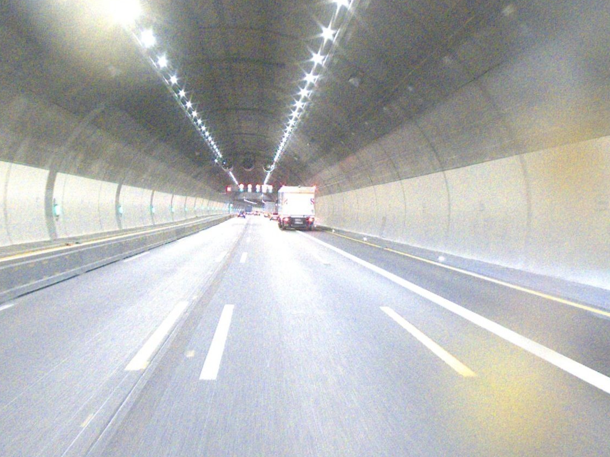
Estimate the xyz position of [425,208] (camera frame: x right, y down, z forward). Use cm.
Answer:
(525, -84, 3877)

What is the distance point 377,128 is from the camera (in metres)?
41.7

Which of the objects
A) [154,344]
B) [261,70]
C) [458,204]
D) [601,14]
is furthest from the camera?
[261,70]

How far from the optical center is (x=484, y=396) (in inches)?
292

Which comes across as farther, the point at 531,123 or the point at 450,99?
the point at 450,99

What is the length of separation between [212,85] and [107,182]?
1062 cm

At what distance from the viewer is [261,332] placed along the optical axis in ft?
36.1

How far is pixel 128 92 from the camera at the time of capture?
4087cm

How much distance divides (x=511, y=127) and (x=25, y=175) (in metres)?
20.2

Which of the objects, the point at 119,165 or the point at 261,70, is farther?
the point at 119,165

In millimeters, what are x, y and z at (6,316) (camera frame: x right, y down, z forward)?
(-4224, 1185, 12419)

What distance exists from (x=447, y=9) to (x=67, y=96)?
17.9 meters

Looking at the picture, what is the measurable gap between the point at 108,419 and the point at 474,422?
268 cm

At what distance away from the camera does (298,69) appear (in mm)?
40085

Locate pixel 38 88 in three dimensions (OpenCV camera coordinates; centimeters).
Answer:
(-919, -461, 3007)

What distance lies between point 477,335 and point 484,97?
14.3 metres

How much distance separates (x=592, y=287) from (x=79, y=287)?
10.2 metres

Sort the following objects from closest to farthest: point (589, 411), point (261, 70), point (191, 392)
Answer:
1. point (589, 411)
2. point (191, 392)
3. point (261, 70)

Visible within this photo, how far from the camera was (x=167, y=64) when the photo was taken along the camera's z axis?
38011 millimetres

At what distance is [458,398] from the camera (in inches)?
293

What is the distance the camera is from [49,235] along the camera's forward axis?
38915 millimetres

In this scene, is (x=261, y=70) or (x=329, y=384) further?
(x=261, y=70)

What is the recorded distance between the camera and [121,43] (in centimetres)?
3174
